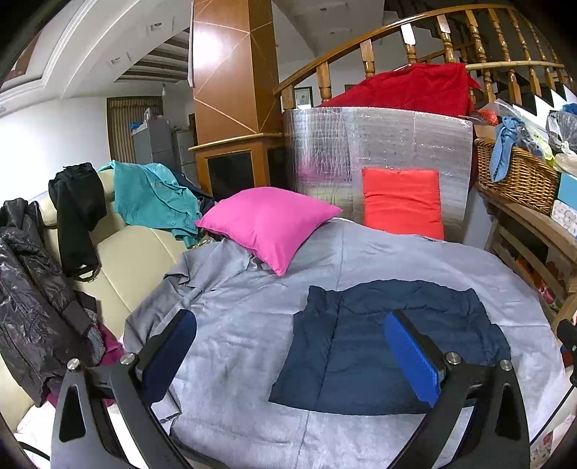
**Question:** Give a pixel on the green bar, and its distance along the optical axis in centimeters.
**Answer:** Green bar not visible.

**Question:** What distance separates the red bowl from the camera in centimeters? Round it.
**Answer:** No red bowl in view.

**Question:** how far away is the spot at column 342, row 207 from the spot at column 324, row 91
(Unit: centimeters) Round it.
**Answer:** 66

**Question:** Point to an orange-red pillow.
**Answer:** column 402, row 202

**Question:** Can you see a cream sofa? (yes/no)
**Answer:** Yes.

**Question:** Find a grey sheet and give the pixel.
**Answer:** column 252, row 325

**Question:** Could you estimate how far the spot at column 342, row 255 is from the camera in centimeters? Round it.
**Answer:** 74

**Question:** Quick one: depth of the pink pillow in centimeters? Round it.
**Answer:** 67

